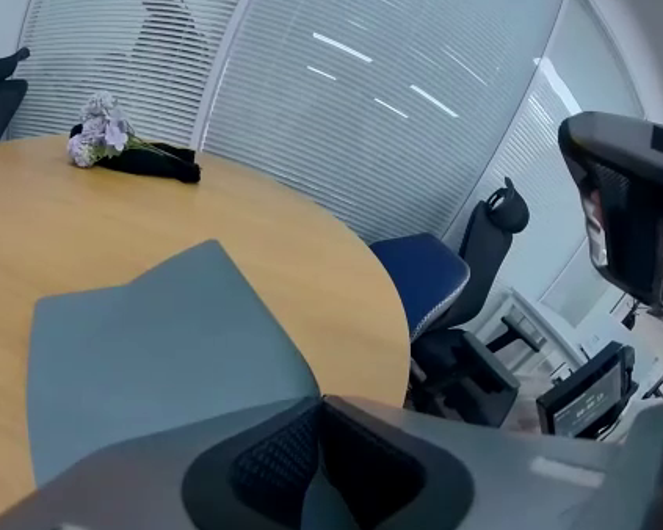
<question>Work out how far pixel (503, 314) is from the camera's viewpoint. (in millimeters)</question>
<answer>1313 mm</answer>
<question>At what distance from the camera does pixel (358, 325) appear in millimeters?</question>
<answer>285 mm</answer>
<question>Is pixel (508, 108) farther from the camera than pixel (130, 176), or is it the other way around?</question>
<answer>Pixel (508, 108)</answer>
<question>Camera-wise, pixel (196, 220) or pixel (497, 149), which is closer?</question>
<answer>Pixel (196, 220)</answer>
<question>Tell me how far into the scene pixel (480, 124) sits, measured from the camera. (in millimeters)</question>
<answer>827 mm</answer>
<question>In the actual world, pixel (480, 124) is how far from pixel (358, 325) in millimeters?</question>
<answer>1039 mm</answer>
<question>How far off is pixel (196, 220) from pixel (497, 149) in millimeters?</question>
<answer>1180 mm</answer>
